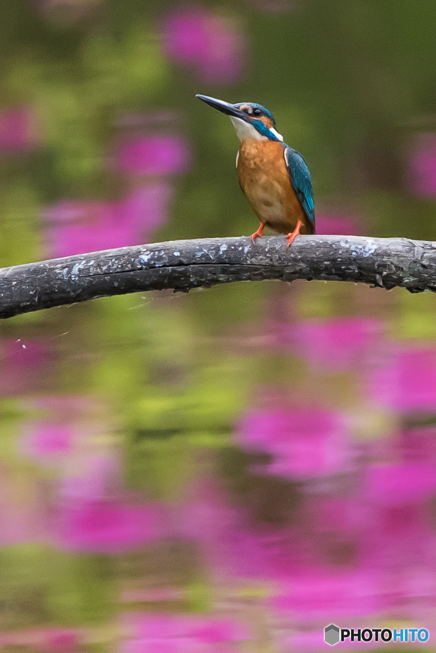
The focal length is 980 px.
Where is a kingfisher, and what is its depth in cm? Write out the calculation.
Position in the image: (270, 171)
Endpoints: (237, 103), (299, 233)
Span in pixels = √((299 − 237)² + (233 − 103)²) = 144 px
True span ≈ 9.5 cm
Distance = focal length × true span / span in pixels = 980 × 9.5 / 144 = 64.7 cm
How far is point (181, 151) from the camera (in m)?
0.759
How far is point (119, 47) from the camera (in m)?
0.799
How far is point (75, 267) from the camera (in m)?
0.549
